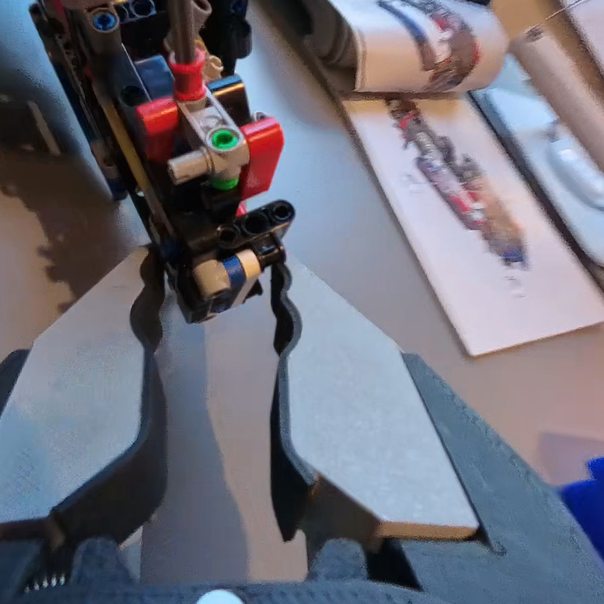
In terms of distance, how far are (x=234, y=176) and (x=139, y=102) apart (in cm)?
3.1

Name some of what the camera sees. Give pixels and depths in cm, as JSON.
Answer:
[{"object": "open instruction booklet", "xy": [462, 202], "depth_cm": 38.5}]

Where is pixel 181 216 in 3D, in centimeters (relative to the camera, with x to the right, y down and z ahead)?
(-3.3, -2.2, 11.6)

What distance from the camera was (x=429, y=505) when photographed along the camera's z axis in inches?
2.77

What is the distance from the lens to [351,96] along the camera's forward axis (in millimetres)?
360

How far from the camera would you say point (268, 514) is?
0.178m

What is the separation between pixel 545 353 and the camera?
356 mm

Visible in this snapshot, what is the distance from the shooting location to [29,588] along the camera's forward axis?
0.171ft

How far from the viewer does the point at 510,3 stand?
0.457 meters

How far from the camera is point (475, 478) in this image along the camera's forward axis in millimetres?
76

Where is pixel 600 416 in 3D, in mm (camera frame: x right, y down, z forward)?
(190, 76, 357)

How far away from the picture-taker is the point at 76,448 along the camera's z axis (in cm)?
6.8

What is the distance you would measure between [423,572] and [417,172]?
336mm
